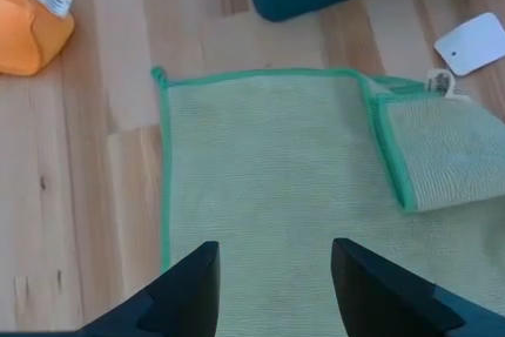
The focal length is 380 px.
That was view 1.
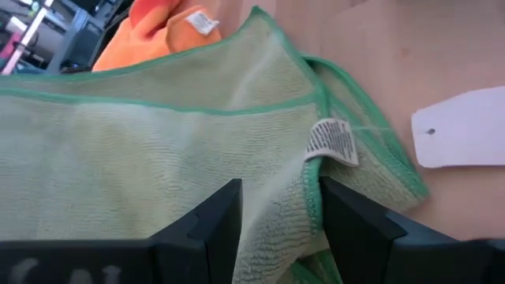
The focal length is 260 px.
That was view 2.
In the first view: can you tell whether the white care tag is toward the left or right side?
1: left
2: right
2
